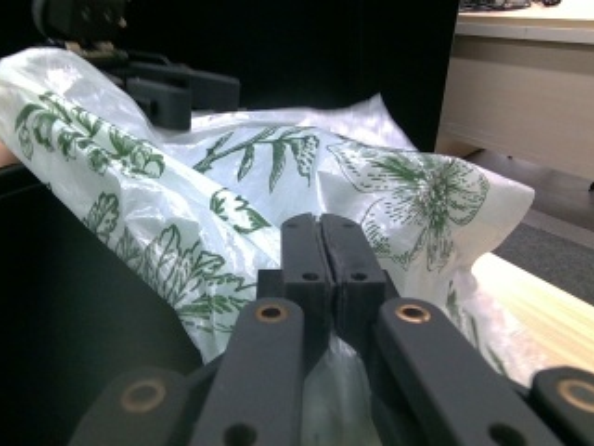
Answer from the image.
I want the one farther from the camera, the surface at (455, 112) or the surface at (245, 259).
the surface at (455, 112)

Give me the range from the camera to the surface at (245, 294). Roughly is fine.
12 centimetres

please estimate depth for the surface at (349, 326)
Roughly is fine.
9 centimetres

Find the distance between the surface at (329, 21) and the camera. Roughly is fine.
155 centimetres

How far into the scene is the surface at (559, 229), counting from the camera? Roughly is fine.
159 centimetres

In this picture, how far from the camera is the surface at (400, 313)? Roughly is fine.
8 centimetres

